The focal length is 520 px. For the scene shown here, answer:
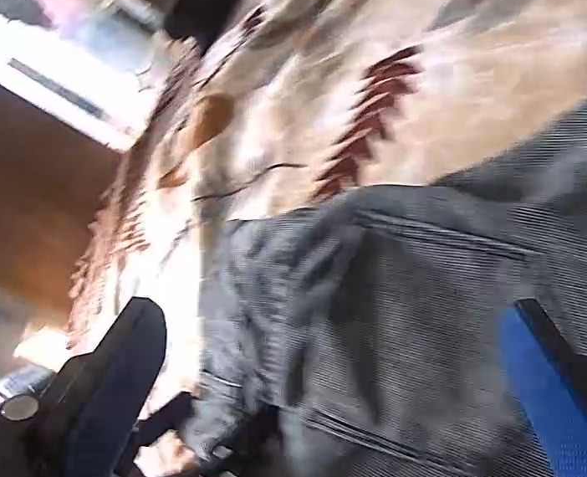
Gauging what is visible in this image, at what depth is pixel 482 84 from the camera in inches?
11.32

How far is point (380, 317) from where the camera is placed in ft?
0.80

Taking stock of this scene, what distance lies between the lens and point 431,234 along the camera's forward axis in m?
0.25

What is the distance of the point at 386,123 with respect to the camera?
0.35 meters

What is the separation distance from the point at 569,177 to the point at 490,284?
5.9 cm

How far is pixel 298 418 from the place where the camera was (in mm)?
250

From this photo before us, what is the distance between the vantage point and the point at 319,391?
0.24 metres

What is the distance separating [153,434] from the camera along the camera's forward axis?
32.1cm

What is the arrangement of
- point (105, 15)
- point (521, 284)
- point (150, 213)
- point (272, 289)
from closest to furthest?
point (521, 284) → point (272, 289) → point (150, 213) → point (105, 15)

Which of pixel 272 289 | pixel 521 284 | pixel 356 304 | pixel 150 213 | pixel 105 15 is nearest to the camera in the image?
pixel 521 284

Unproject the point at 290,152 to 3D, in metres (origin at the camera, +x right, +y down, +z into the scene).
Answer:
(-0.003, -0.070, 0.419)

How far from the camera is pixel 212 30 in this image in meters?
0.74

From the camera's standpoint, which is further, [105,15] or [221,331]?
[105,15]

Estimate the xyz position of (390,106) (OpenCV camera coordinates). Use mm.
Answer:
(68, -92, 351)

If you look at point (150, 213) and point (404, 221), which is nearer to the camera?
point (404, 221)

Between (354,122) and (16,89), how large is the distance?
93.9cm

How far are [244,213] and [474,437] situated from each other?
28.9 centimetres

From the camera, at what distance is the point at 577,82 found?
232mm

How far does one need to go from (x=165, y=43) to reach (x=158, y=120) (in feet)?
1.70

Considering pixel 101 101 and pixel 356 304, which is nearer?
pixel 356 304

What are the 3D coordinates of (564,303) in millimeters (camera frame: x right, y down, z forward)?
(107, 29, 184)

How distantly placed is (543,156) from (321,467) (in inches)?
7.09

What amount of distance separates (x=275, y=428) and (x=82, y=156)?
0.98m
